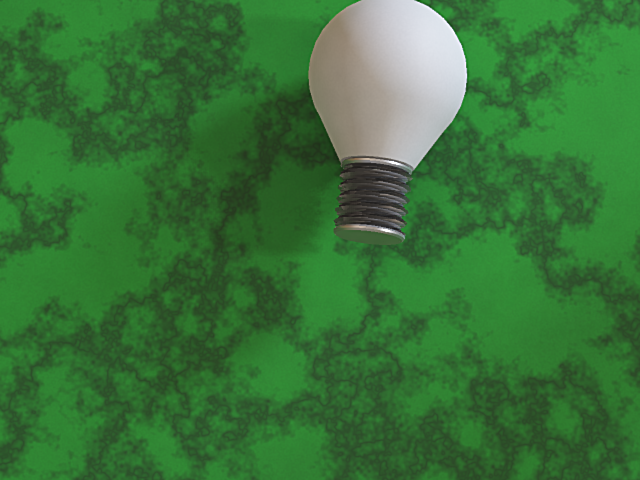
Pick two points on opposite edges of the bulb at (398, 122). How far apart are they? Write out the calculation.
Actual size ~ 4.4 cm
Endpoints: (323, 122), (450, 122)
Size in the image = 450 - 323 = 127 px
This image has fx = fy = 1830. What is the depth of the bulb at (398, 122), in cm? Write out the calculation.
Depth = focal length * actual size / size in the image = 1830 * 4.4 / 127 = 63.4 cm
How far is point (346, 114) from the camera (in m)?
0.628
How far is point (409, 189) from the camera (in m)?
0.638
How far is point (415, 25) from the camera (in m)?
0.625
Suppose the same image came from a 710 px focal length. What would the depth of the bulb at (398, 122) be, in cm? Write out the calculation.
Depth = focal length * actual size / size in the image = 710 * 4.4 / 127 = 24.6 cm
